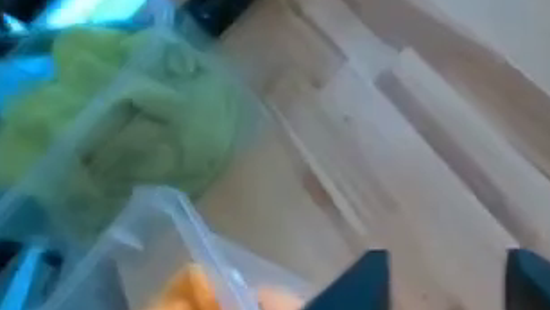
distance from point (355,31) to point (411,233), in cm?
21.8
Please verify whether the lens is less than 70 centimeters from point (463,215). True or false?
True
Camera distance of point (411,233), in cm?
41.7
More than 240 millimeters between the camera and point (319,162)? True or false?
True
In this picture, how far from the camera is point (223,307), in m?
0.303
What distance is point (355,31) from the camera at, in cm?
54.7
